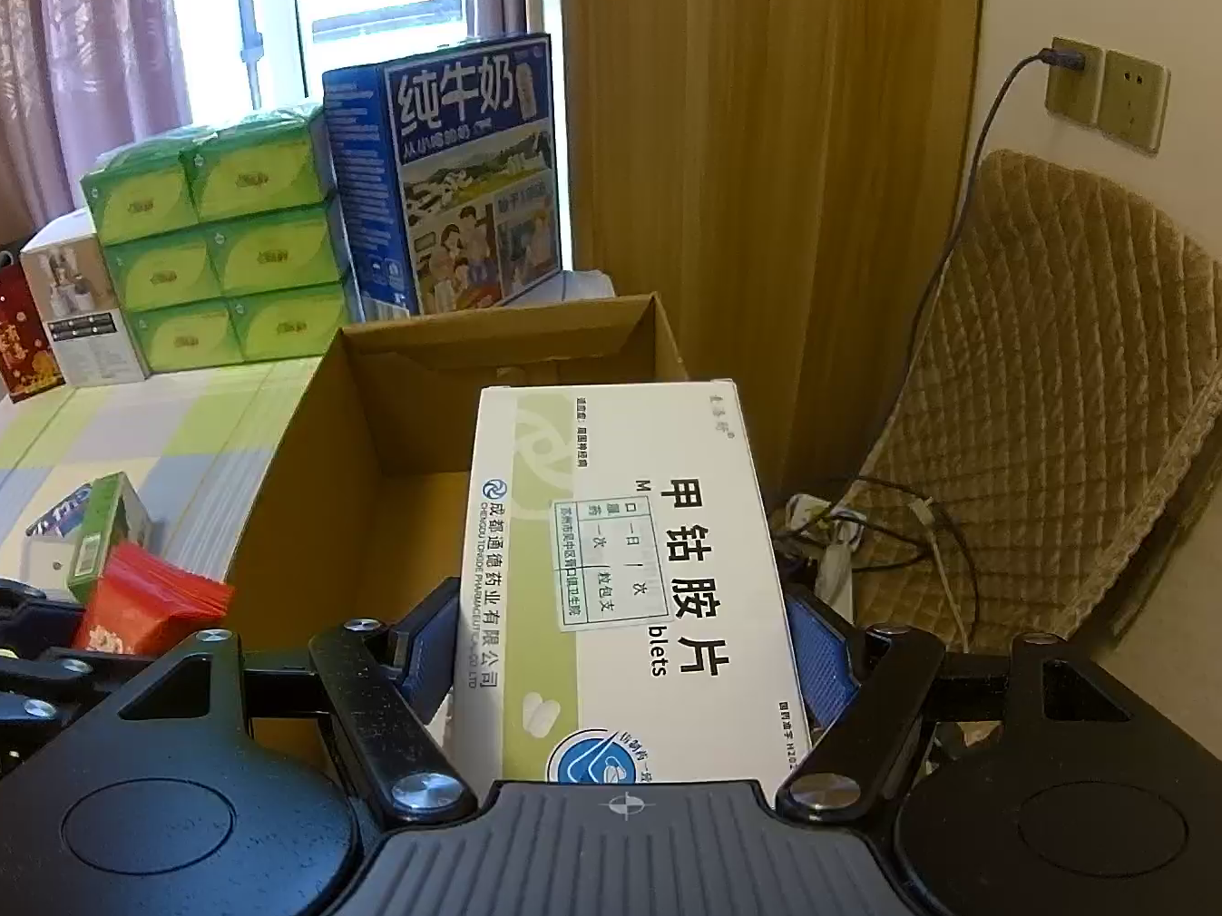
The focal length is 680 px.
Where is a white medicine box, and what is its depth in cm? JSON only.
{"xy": [628, 577], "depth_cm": 13.2}
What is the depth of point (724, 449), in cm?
15.4
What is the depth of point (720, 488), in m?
0.15
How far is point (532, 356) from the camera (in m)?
0.44
